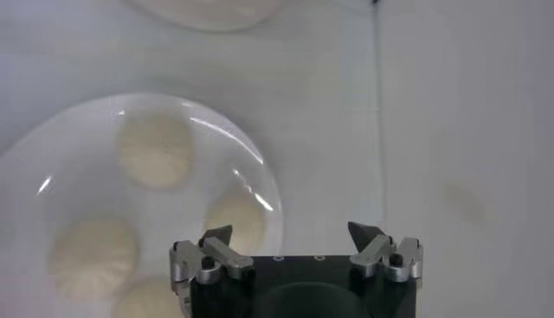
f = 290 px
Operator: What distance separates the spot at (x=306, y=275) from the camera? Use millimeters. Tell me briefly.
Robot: The z-distance from the camera to the spot at (x=306, y=275) is 146 mm.
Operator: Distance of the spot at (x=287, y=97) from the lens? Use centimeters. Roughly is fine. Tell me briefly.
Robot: The distance from the camera to the spot at (x=287, y=97) is 43 cm.
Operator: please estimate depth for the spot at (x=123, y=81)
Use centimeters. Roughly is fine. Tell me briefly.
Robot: The spot at (x=123, y=81) lies at roughly 33 cm from the camera.
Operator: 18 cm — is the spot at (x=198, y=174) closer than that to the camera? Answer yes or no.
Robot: no
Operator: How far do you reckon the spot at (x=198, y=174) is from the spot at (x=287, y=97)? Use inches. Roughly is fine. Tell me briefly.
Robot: Measured in 3D, the distance from the spot at (x=198, y=174) to the spot at (x=287, y=97) is 7 in.
